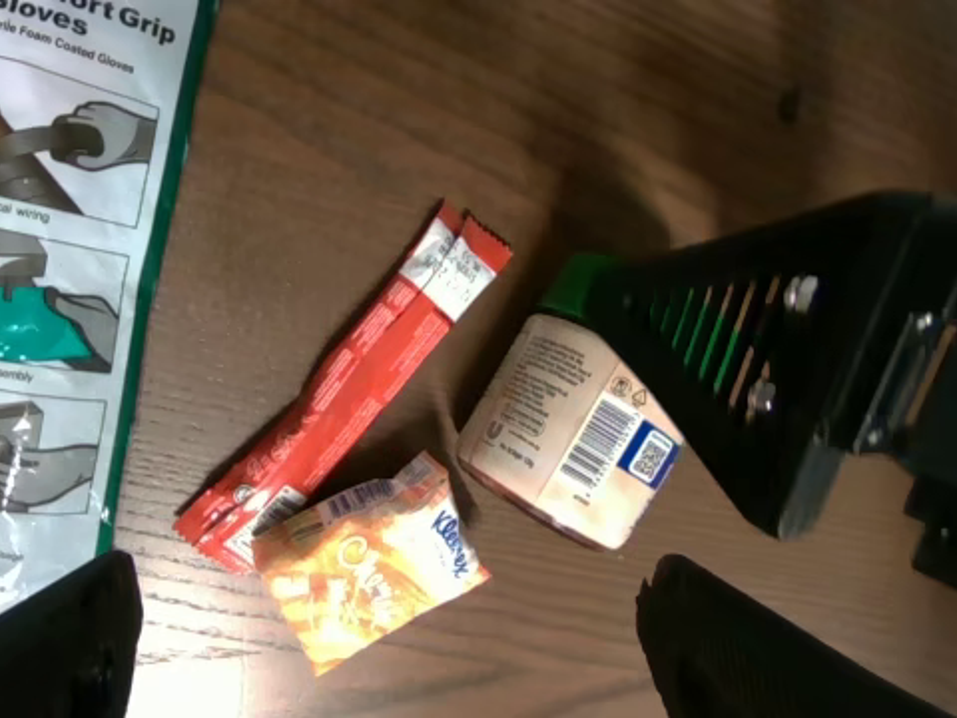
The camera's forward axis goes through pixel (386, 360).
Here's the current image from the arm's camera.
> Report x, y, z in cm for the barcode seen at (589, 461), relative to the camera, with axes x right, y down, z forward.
6.2, 3.1, 20.0
